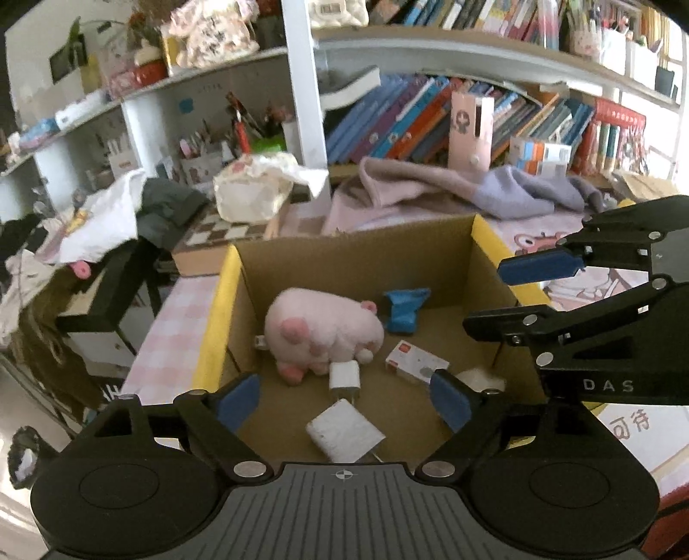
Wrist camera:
| the point at (x=552, y=353) depth (from camera) | 104 mm |
| real distance the point at (x=520, y=176) to the point at (x=87, y=341) | 1504 mm |
| the point at (x=577, y=109) distance to camera | 511 mm |
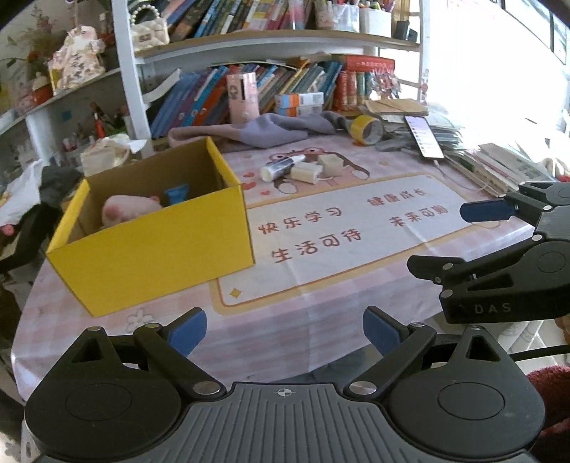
| the point at (x=112, y=120) depth (from camera) | 693 mm |
| real distance the point at (x=139, y=348) to the point at (x=362, y=170) | 558 mm |
| the point at (x=103, y=167) distance to camera | 487 mm |
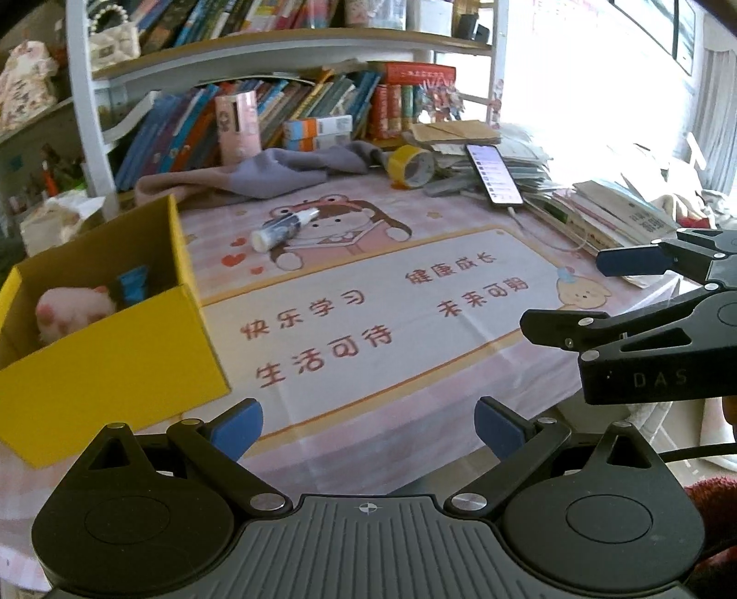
| the point at (x=99, y=140) depth (from camera) | 435 mm |
| real distance the point at (x=297, y=222) to the point at (x=322, y=353) | 231 mm |
| the point at (x=297, y=222) distance to camera | 465 mm |
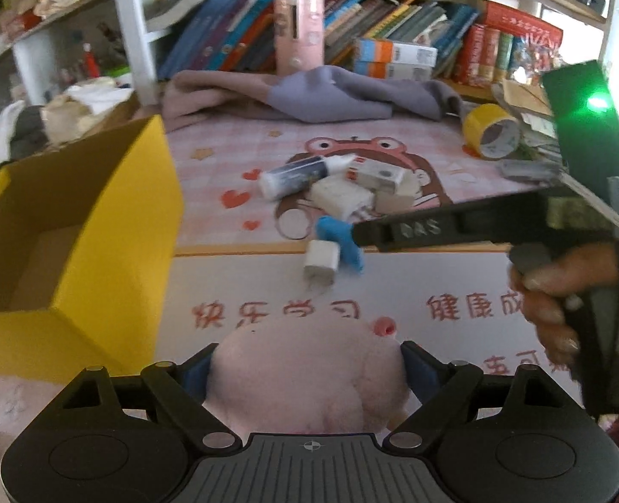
| the point at (x=489, y=255) depth (from camera) | 292 mm |
| real distance the point at (x=313, y=406) to the point at (x=76, y=368) | 182 mm |
| the point at (x=76, y=368) distance to camera | 170 mm |
